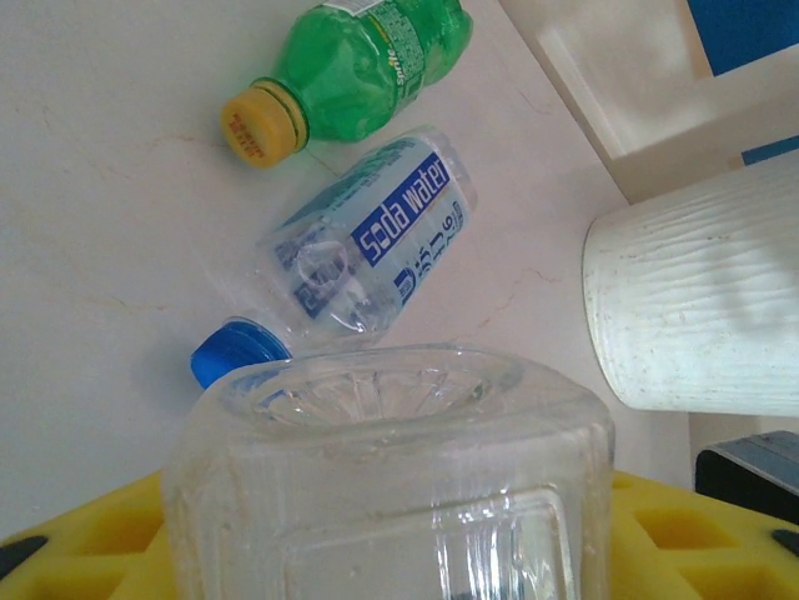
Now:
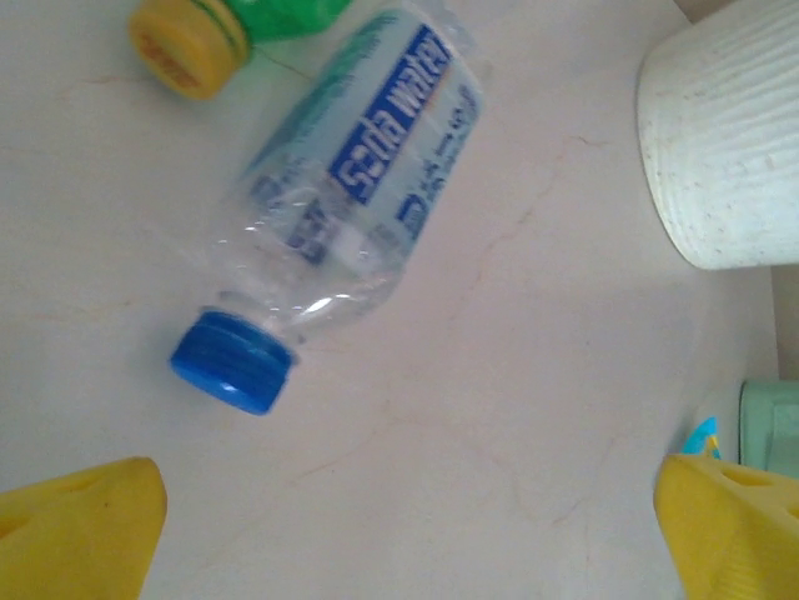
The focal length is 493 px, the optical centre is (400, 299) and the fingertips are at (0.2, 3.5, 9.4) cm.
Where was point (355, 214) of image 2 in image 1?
[364, 271]
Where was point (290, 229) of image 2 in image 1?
[314, 270]
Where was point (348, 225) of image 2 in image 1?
[359, 278]
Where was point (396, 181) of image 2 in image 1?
[398, 255]
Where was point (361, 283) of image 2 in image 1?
[361, 322]
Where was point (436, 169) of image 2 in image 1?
[427, 255]
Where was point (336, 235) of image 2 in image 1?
[348, 283]
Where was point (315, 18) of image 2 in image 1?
[354, 131]
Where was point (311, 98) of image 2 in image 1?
[343, 183]
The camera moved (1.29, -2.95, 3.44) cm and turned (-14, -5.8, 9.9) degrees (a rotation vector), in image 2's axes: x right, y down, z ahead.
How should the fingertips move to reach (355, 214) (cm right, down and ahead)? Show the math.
Same point in image 1: (364, 271)
Lens distortion: small
Corrected for the turn = (364, 271) rotated by (14, 5.8, -9.9) degrees = (398, 149)
Disparity in y = 149 - 214 = -65 px
Pixels from centre = 149 - 299 = -150 px
Depth = (focal length · move down - pixels from centre · move ahead) / disparity = (493 · (-2.95) - (-150) · 3.44) / (-65) = (-1454.35 - (-516)) / (-65) = -938.35 / (-65) = 14.4 cm
Right of the camera = (x - centre x) · depth / focal length = (355 - 400) · 14.4 / 493 = -1.3 cm
Down from the camera = (y - centre y) · depth / focal length = (214 - 299) · 14.4 / 493 = -2.5 cm
From the fingertips = (right, down, depth) - fingertips = (-1.3, -2.5, 14.4) - (0.2, 3.5, 9.4) = (-1.5, -6.0, 5.0) cm
Would closing now pinch that exact spot? no
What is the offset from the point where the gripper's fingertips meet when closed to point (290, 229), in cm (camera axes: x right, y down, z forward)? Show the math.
Same point in image 1: (314, 270)
Lens distortion: small
Corrected for the turn = (314, 270) rotated by (14, 5.8, -9.9) degrees = (348, 158)
Disparity in y = 158 - 229 = -71 px
Pixels from centre = 158 - 299 = -141 px
Depth = (focal length · move down - pixels from centre · move ahead) / disparity = (493 · (-2.95) - (-141) · 3.44) / (-71) = (-1454.35 - (-485.04)) / (-71) = -969.31 / (-71) = 13.7 cm
Right of the camera = (x - centre x) · depth / focal length = (290 - 400) · 13.7 / 493 = -3.1 cm
Down from the camera = (y - centre y) · depth / focal length = (229 - 299) · 13.7 / 493 = -1.9 cm
From the fingertips = (right, down, depth) - fingertips = (-3.1, -1.9, 13.7) - (0.2, 3.5, 9.4) = (-3.3, -5.4, 4.3) cm
Would closing now pinch that exact spot? no
